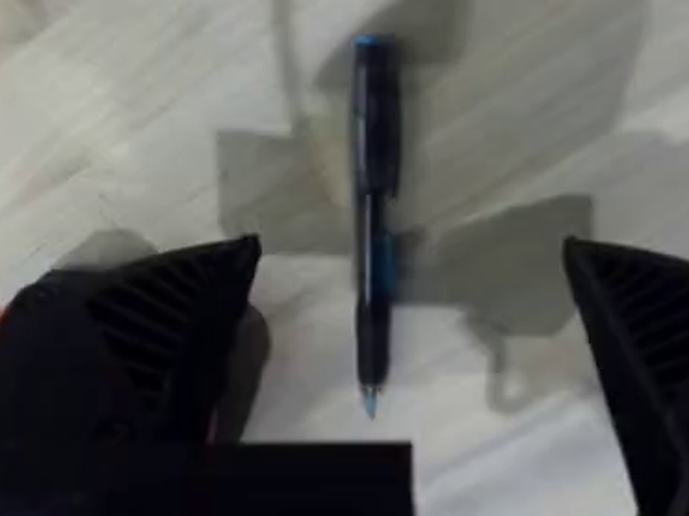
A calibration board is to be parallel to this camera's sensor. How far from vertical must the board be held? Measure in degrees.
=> 66°.
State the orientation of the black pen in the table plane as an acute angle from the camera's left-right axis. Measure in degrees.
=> 89°.
